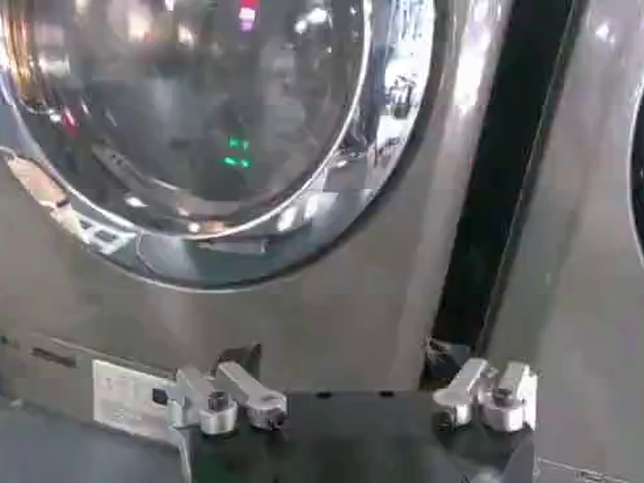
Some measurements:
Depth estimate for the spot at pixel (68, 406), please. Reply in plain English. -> The distance between the lens and the spot at pixel (68, 406) is 65.9 cm.
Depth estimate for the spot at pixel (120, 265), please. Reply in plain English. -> The distance between the lens and the spot at pixel (120, 265) is 59.5 cm.
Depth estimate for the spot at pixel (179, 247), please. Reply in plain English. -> The distance between the lens and the spot at pixel (179, 247) is 57.4 cm.
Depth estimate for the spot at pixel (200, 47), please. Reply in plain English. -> The distance between the lens and the spot at pixel (200, 47) is 52.6 cm.
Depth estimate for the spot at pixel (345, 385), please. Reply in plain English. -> The distance between the lens and the spot at pixel (345, 385) is 55.6 cm.
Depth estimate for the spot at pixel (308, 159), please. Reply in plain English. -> The distance between the lens and the spot at pixel (308, 159) is 52.9 cm.
